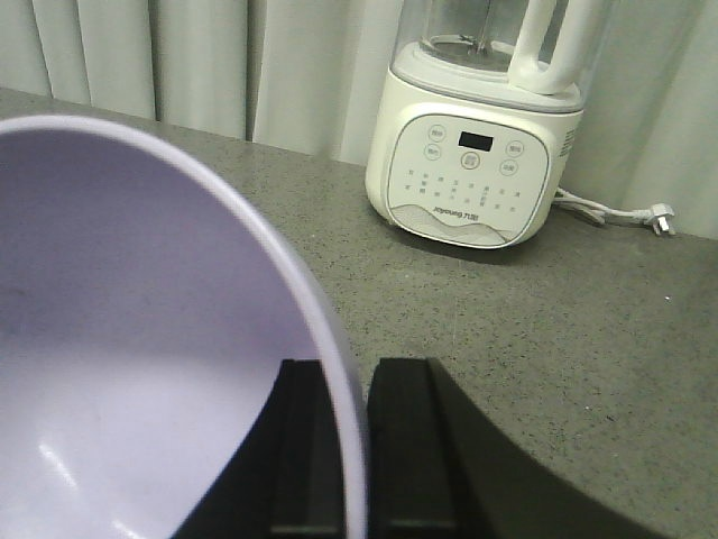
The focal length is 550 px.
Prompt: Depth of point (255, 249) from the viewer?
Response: roughly 12.7 cm

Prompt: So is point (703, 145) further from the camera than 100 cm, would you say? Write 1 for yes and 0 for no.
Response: 0

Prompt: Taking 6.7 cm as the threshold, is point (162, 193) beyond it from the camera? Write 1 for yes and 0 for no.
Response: 1

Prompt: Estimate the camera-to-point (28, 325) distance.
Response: roughly 15.2 cm

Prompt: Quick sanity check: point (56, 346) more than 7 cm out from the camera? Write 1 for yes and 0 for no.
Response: 1

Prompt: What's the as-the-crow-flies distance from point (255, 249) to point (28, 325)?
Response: roughly 7.3 cm

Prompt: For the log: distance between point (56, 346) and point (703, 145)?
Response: roughly 72.8 cm

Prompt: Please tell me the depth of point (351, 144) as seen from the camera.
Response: roughly 74.3 cm

